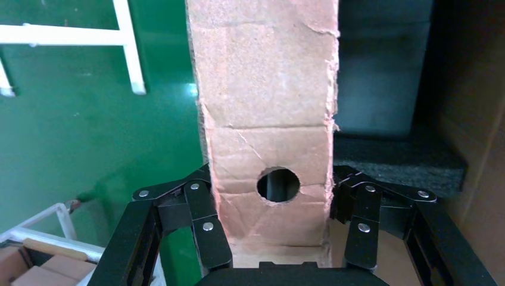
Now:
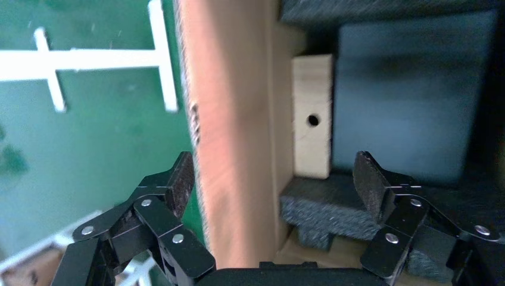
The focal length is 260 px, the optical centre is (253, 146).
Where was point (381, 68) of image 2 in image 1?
[346, 38]
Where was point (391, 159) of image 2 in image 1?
[355, 119]
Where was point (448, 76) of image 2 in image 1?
[399, 44]
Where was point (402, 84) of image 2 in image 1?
[363, 52]
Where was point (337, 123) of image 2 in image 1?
hidden
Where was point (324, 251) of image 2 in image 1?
hidden
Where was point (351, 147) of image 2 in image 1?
hidden
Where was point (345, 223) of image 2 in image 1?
hidden
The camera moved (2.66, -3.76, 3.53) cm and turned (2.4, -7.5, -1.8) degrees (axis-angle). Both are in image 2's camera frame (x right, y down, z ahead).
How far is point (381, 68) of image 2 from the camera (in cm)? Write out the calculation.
In image 1: (346, 38)
Lens distortion: small
Corrected for the turn = (346, 38) rotated by (-2.4, 7.5, 1.8) degrees = (388, 48)
Parallax in y = 48 - 68 = -20 px
Pixels from centre = 48 - 146 = -98 px
Depth = (focal length × move down - pixels from centre × move ahead) / parallax = (260 × (-3.76) - (-98) × 3.53) / (-20) = (-977.6 - (-345.94)) / (-20) = -631.66 / (-20) = 31.6 cm
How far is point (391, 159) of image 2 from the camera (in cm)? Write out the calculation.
In image 1: (355, 119)
Lens distortion: small
Corrected for the turn = (355, 119) rotated by (-2.4, 7.5, 1.8) degrees = (397, 133)
Parallax in y = 133 - 159 = -26 px
Pixels from centre = 133 - 146 = -13 px
Depth = (focal length × move down - pixels from centre × move ahead) / parallax = (260 × (-3.76) - (-13) × 3.53) / (-26) = (-977.6 - (-45.89)) / (-26) = -931.71 / (-26) = 35.8 cm
